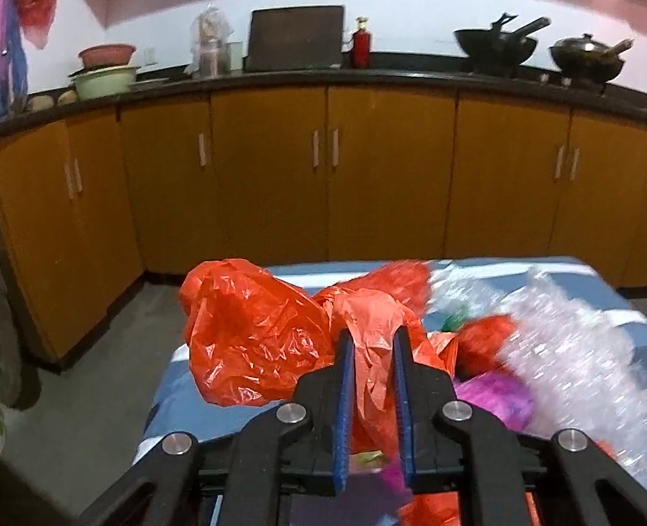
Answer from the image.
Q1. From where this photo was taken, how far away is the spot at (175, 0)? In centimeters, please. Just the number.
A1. 141.2

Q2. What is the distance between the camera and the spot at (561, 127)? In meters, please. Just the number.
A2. 0.928

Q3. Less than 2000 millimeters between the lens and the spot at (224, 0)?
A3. yes

